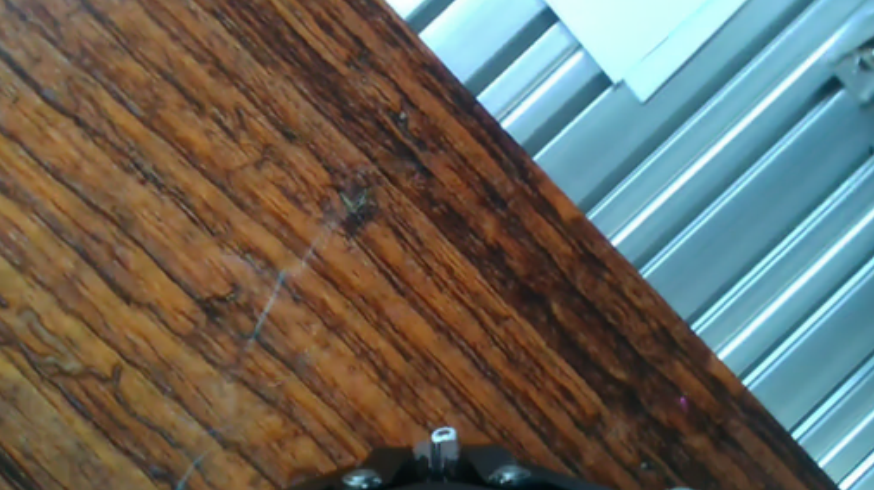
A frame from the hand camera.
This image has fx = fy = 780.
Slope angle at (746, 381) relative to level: 0 deg
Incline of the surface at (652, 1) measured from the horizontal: 0 deg
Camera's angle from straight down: 7 deg
